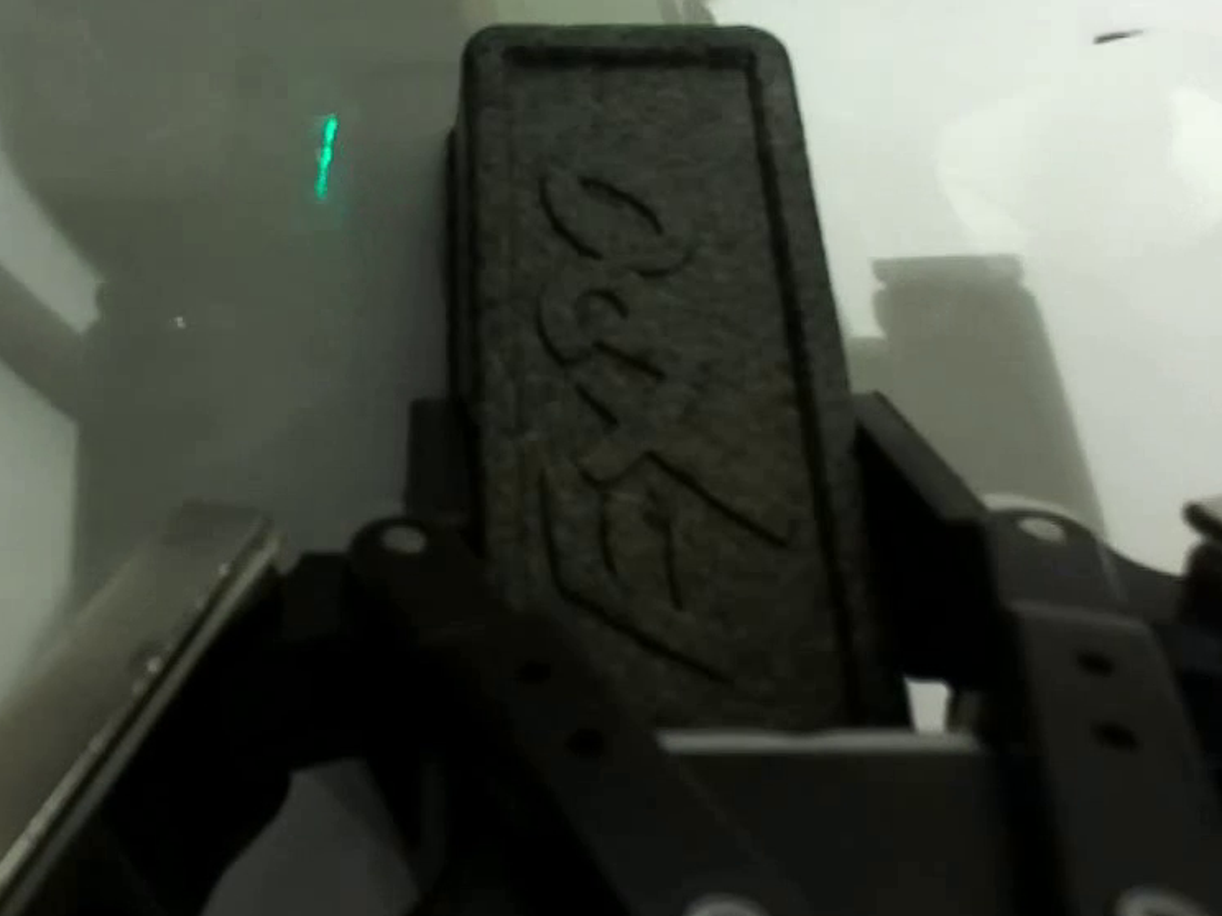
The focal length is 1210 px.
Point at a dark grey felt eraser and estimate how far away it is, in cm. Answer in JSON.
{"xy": [647, 334], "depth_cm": 15.9}
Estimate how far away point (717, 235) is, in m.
0.168
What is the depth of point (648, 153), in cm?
17.4
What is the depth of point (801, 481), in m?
0.150
